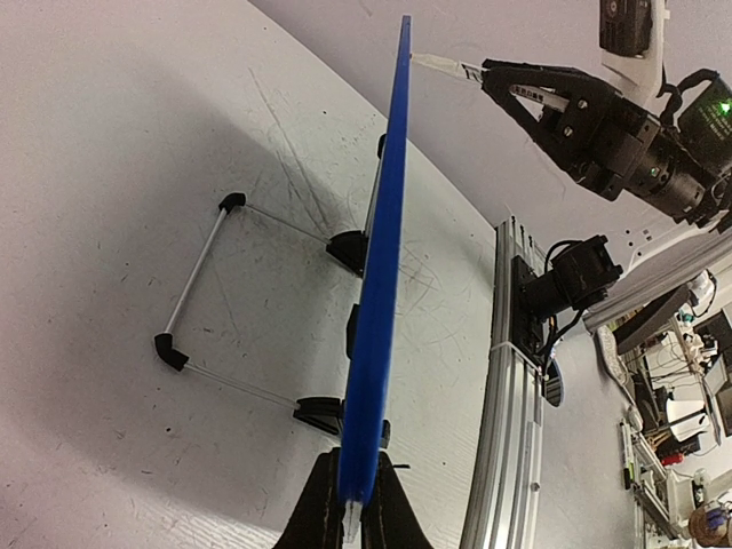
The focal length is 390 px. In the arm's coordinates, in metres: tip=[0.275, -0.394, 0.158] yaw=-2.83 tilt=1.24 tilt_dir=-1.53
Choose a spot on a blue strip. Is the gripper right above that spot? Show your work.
Blue strip: pixel (370, 365)
Where the gripper would land: (194, 493)
Offset right in the image ~ -0.029 m, after correcting for the viewing angle (in raw pixels, the point is right of the landing spot)
Offset up in the image ~ 0.006 m
Image right, in the arm's axes = (cos(yaw), sin(yaw)) = (cos(-2.83), sin(-2.83)) = (-0.952, -0.307)
Image up, in the arm's axes = (-sin(yaw), cos(yaw)) = (0.307, -0.952)
Move = offset right * image right + offset up * image up = -0.029 * (-0.952, -0.307) + 0.006 * (0.307, -0.952) = (0.029, 0.003) m
New position = tip + move = (0.275, -0.394) + (0.029, 0.003) = (0.304, -0.391) m
Length of the move = sqrt(0.029**2 + 0.003**2) = 0.029 m
Lined up (within 0.02 m)? 0.029 >= 0.02, so no
